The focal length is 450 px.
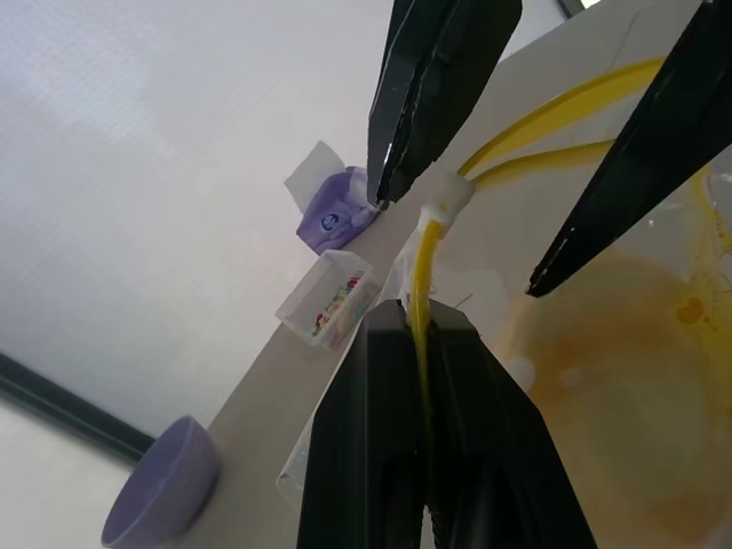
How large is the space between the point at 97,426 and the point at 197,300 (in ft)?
0.849

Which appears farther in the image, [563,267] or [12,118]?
[12,118]

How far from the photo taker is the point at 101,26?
2.244 ft

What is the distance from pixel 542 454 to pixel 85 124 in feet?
2.718

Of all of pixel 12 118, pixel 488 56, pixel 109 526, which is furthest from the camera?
pixel 12 118

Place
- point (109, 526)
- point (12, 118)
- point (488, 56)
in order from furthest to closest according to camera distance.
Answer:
point (12, 118), point (109, 526), point (488, 56)

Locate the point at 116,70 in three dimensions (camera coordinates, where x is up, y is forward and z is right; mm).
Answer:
(328, 704, -396)

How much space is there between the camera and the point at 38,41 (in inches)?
25.66

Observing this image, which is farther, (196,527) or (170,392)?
(170,392)

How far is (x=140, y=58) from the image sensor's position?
28.18 inches

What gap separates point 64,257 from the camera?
71.6cm

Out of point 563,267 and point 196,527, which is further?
point 196,527

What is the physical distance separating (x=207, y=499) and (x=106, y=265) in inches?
17.57

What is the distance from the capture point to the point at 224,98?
0.775 metres

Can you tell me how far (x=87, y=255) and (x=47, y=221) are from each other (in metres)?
0.075

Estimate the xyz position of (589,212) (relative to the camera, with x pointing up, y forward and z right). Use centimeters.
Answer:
(1.2, 8.1, 4.0)

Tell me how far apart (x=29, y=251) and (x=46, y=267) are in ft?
0.109

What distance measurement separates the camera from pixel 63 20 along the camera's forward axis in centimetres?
66.1

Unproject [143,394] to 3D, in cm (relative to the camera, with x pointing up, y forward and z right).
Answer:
(-20.3, 78.0, -38.9)

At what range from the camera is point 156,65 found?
727 mm

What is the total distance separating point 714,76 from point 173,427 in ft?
1.855

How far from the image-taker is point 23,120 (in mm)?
659

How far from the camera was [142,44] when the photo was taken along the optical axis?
71.5 centimetres
